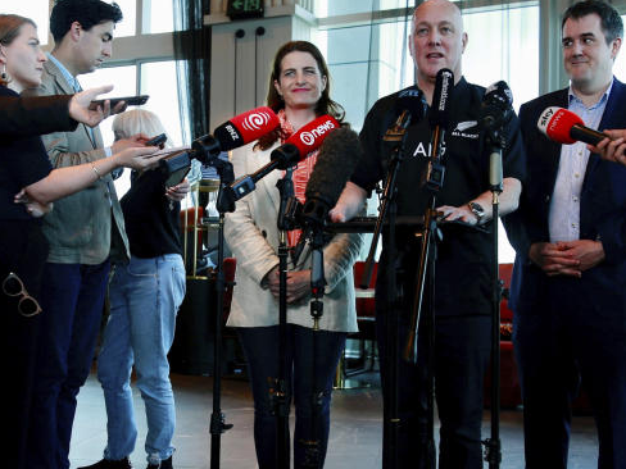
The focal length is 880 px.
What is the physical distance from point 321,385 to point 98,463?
145 centimetres

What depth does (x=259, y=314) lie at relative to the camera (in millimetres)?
2701

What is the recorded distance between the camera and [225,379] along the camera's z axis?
21.9ft

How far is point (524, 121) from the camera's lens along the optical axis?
117 inches

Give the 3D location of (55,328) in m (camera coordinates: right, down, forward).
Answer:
(-0.83, 0.30, 2.77)

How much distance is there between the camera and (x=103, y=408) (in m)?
5.36

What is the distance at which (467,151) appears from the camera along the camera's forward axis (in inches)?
100

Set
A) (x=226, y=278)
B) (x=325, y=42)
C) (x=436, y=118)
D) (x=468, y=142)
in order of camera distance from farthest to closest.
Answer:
1. (x=325, y=42)
2. (x=226, y=278)
3. (x=468, y=142)
4. (x=436, y=118)

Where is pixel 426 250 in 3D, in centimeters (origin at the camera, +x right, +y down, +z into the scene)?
(25, 4, 195)

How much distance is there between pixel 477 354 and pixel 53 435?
142 cm

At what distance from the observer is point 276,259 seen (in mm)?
2734

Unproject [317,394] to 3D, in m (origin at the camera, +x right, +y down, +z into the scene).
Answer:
(0.01, 0.46, 2.53)

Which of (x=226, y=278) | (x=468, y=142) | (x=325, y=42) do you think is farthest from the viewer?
(x=325, y=42)

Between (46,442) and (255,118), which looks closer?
(255,118)

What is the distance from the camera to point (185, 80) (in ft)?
30.2

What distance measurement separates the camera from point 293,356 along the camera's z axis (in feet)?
8.89

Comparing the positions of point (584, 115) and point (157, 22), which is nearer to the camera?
point (584, 115)

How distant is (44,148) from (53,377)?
2.66 feet

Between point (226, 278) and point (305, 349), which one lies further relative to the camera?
point (226, 278)

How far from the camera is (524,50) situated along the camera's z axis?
7.99 m

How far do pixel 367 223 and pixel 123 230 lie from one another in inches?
44.9

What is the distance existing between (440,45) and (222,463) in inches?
87.3

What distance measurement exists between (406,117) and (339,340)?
3.13ft
